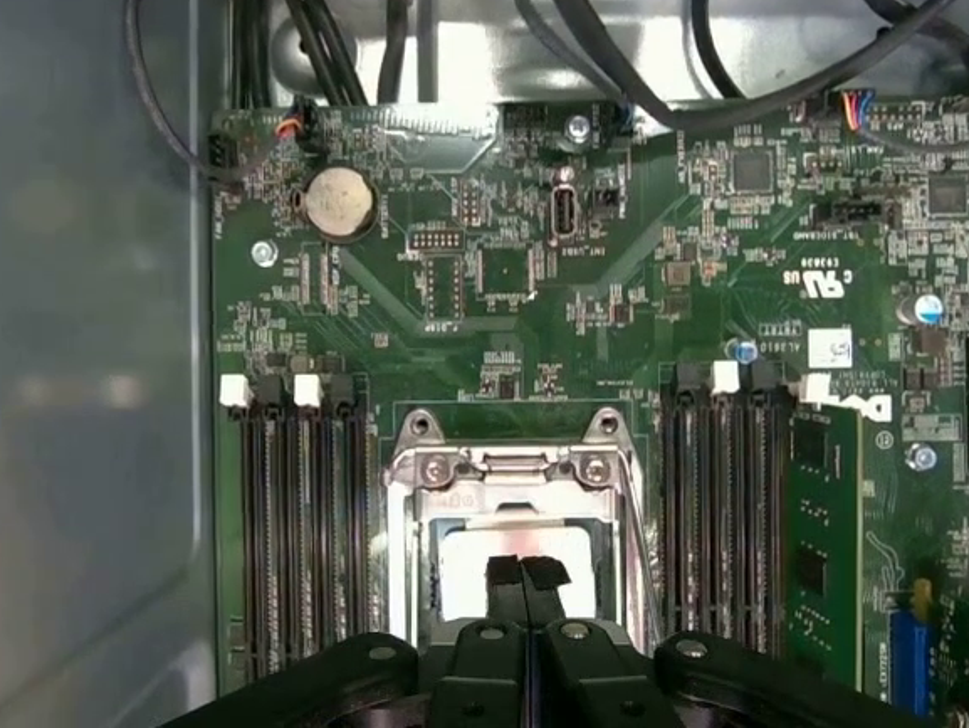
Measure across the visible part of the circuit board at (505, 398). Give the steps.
Physical span ≈ 21.8 cm
Opposite edges: (215, 395), (967, 404)
Apparent span = √((967 - 215)² + (404 - 395)²) = 752 px
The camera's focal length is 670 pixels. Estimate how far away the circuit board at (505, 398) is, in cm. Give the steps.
Distance from the camera = focal length · physical span / apparent span = 670 · 21.8 / 752 = 19.4 cm
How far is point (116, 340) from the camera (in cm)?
15.5
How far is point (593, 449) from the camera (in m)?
0.193
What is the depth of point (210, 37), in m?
0.205
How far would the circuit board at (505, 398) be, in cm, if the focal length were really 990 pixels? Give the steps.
Distance from the camera = focal length · physical span / apparent span = 990 · 21.8 / 752 = 28.7 cm
